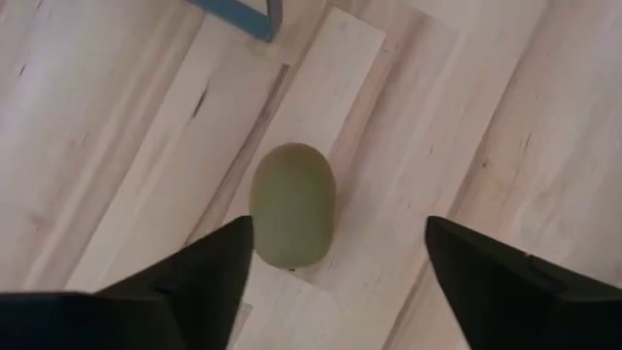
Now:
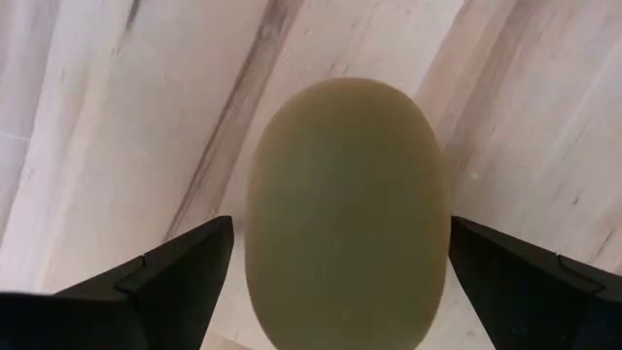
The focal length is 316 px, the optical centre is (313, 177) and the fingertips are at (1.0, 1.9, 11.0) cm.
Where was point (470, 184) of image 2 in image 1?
[354, 203]
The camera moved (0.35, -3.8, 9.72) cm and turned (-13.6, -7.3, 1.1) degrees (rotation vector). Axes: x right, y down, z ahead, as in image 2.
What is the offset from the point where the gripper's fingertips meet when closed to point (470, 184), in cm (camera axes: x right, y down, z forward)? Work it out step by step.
Same point in image 1: (354, 203)
Lens distortion: small
With the camera's turn undone = (354, 203) rotated by (13.6, 7.3, -1.1) degrees = (396, 126)
Parallax in x = 396 - 470 = -74 px
Pixels from centre = 396 - 313 = 83 px
Depth = (focal length · move right - pixels from centre · move ahead) / parallax = (316 · 0.35 - 83 · 9.72) / (-74) = (110.6 - 806.76) / (-74) = -696.16 / (-74) = 9.4 cm
Right of the camera = (x - centre x) · depth / focal length = (470 - 313) · 9.4 / 316 = 4.7 cm
Down from the camera = (y - centre y) · depth / focal length = (184 - 177) · 9.4 / 316 = 0.2 cm
Offset = (right, down, depth) - fingertips = (4.7, 0.2, 9.4) - (1.0, 1.9, 11.0) = (3.7, -1.7, -1.6) cm
Is that point where the fingertips would close? no
